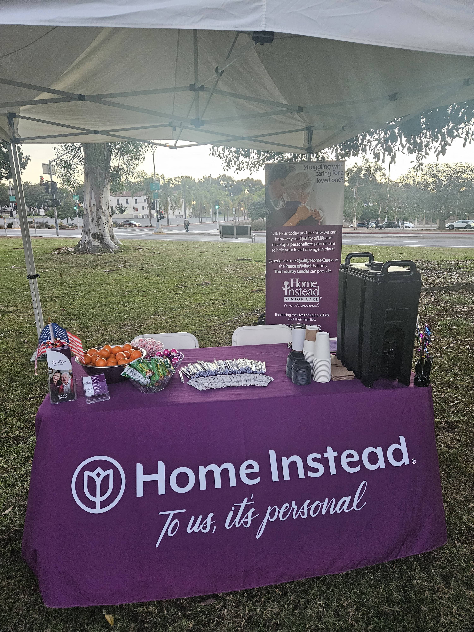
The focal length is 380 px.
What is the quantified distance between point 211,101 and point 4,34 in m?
1.78

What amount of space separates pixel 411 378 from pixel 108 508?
1639 millimetres

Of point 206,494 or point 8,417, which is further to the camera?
point 8,417

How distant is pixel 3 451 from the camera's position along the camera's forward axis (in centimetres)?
292

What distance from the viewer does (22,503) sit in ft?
7.84

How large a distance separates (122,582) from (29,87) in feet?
11.0

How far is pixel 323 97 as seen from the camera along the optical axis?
11.6ft

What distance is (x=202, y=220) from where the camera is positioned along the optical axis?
65.2 meters

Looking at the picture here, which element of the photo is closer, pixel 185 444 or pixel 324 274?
pixel 185 444

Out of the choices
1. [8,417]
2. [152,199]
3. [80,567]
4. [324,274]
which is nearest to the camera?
[80,567]

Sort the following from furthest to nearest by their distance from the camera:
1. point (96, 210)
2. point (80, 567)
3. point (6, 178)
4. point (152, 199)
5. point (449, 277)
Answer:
point (152, 199), point (6, 178), point (96, 210), point (449, 277), point (80, 567)

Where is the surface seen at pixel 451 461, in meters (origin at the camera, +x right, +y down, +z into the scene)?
(1.56, 1.06, 2.77)

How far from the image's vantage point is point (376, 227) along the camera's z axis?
38562 millimetres

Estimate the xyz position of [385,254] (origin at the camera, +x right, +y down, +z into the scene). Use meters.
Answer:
(5.24, -2.16, 13.45)

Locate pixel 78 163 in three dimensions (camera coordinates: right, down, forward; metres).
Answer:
(-7.21, -6.95, 17.34)

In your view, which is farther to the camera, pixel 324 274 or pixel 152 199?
pixel 152 199

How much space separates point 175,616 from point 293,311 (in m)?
3.30

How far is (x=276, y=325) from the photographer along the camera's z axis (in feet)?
10.1

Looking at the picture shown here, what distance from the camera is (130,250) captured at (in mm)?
16594

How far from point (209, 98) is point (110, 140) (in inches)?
78.8

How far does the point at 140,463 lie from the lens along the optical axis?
1.73 meters

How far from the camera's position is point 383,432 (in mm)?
1909

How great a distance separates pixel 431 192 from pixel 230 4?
1595 inches
